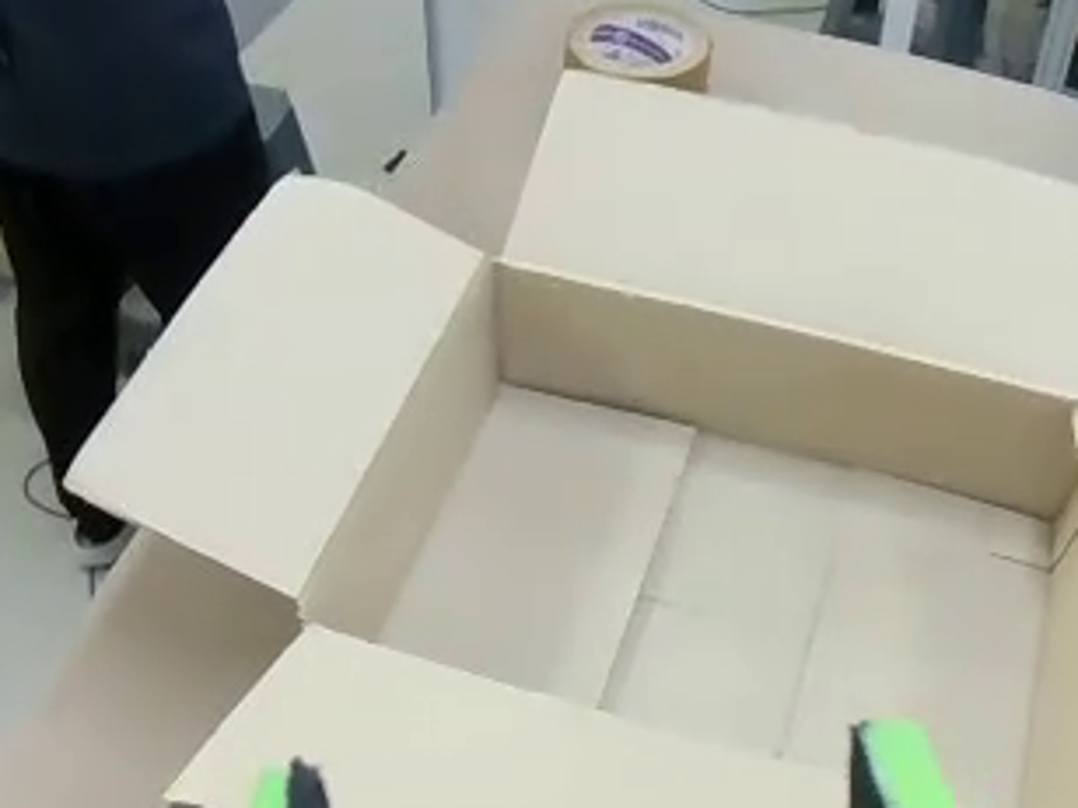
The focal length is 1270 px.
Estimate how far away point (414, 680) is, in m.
0.517
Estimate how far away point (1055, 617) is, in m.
0.634
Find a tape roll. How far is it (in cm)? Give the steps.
Pixel: (635, 43)
Opposite edges: (573, 30), (707, 54)
Size in the image = sqrt((707 - 573)^2 + (54 - 30)^2) = 136 px
Real size ≈ 10.6 cm
Depth = focal length * real size / size in the image = 1270 * 10.6 / 136 = 99.0 cm
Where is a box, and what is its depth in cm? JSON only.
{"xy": [743, 470], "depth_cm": 72.5}
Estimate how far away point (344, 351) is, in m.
0.626
